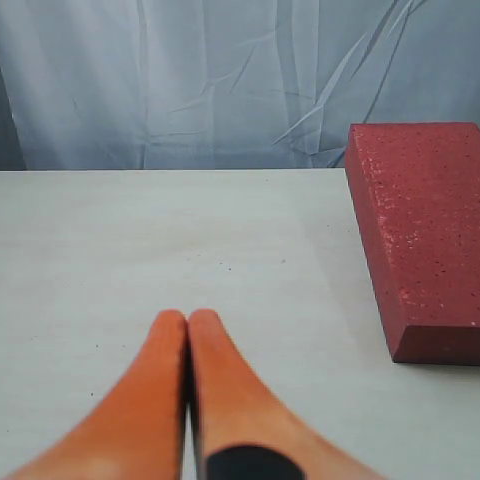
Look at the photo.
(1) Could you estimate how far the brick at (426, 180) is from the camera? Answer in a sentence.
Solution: The camera is separated from the brick at (426, 180) by 43.5 cm.
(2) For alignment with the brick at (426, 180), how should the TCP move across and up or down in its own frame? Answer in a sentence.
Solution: The alignment correction needed for the brick at (426, 180) in the tool frame is 21.3 cm to the right and 5.0 cm down.
